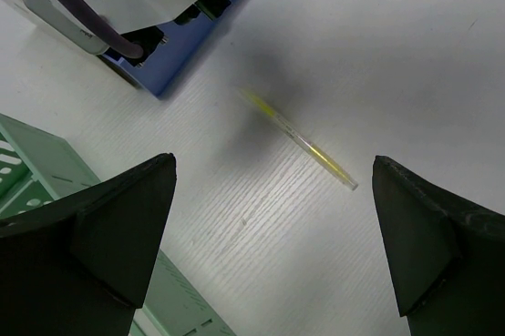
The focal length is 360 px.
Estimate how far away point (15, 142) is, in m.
0.277
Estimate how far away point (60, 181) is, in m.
0.281
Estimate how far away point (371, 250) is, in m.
0.304
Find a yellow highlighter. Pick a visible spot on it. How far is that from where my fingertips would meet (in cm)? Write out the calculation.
Where the fingertips would meet: at (272, 164), depth ≈ 14.9 cm
Yellow highlighter: at (250, 96), depth ≈ 36.5 cm
Forward = object depth - fingertip depth = 36.5 - 14.9 = 21.6 cm
Right of the fingertips ≈ -3.0 cm
Down from the fingertips ≈ -4.4 cm
Distance = √(forward² + right² + down²) = √(21.6² + (-3.0)² + (-4.4)²) = 22.2 cm
